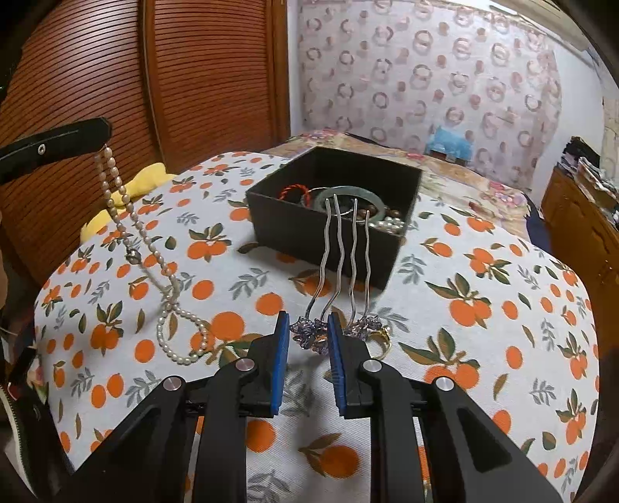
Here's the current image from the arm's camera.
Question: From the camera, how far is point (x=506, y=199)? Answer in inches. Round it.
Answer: 35 in

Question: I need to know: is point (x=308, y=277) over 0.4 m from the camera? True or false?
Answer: false

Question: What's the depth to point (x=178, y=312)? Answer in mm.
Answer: 174 mm

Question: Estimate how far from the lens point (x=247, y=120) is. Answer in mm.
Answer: 1043 mm

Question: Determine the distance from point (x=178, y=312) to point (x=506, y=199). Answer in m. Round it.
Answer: 1.39 m

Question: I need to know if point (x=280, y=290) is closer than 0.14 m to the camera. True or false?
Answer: false

